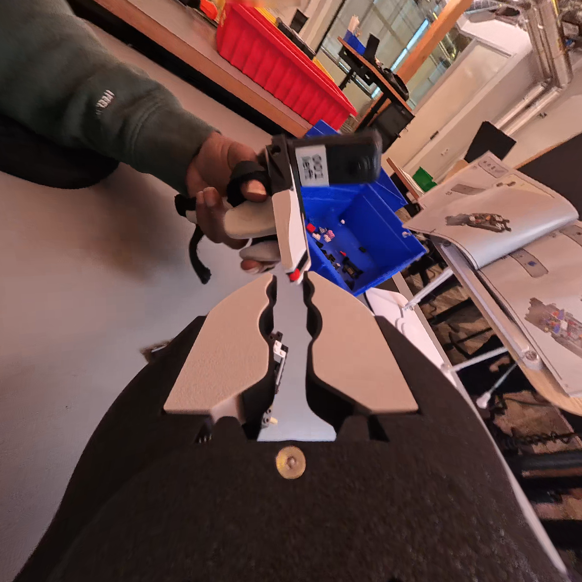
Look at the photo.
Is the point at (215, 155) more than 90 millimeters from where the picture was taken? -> yes
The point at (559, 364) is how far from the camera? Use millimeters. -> Somewhere near 279 millimeters.
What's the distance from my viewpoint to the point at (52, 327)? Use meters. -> The depth is 0.180 meters.
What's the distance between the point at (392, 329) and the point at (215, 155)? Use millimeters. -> Looks like 218 millimeters.
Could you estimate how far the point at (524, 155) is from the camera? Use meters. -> 3.711 meters, roughly.
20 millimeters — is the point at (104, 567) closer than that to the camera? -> no
